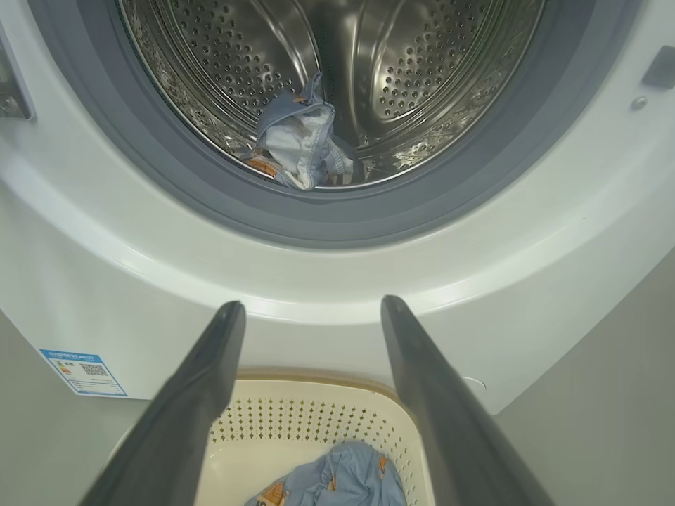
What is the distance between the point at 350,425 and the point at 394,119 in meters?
0.46

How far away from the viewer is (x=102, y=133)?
21.7 centimetres

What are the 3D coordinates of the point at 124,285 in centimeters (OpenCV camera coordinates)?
(-17.9, 2.8, 28.6)

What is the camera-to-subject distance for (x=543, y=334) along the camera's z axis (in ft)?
1.13

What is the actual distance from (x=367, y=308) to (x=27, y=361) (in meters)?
0.50

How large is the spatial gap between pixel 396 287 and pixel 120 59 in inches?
10.48

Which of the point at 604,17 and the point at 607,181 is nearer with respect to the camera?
the point at 604,17

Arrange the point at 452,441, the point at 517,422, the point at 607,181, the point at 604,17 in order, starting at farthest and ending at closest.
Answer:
the point at 517,422, the point at 607,181, the point at 604,17, the point at 452,441

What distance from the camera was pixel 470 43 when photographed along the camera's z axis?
502mm

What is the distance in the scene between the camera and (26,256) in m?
0.26

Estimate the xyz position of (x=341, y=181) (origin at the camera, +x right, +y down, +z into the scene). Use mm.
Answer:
(4, -63, 311)

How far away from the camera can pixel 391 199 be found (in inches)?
10.77

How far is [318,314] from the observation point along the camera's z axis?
0.33 m

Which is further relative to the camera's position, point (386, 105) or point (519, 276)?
point (386, 105)

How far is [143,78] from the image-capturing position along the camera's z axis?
234 millimetres

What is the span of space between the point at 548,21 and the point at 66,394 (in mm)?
628

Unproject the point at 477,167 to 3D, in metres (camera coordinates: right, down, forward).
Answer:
(0.097, -0.059, 0.245)

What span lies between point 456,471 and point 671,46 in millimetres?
251

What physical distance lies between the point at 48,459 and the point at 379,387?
39.9cm

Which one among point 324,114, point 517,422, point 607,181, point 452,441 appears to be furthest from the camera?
point 517,422

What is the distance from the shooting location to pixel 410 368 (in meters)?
0.08

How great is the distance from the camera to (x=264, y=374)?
1.215ft

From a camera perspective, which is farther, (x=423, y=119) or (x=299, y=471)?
(x=423, y=119)
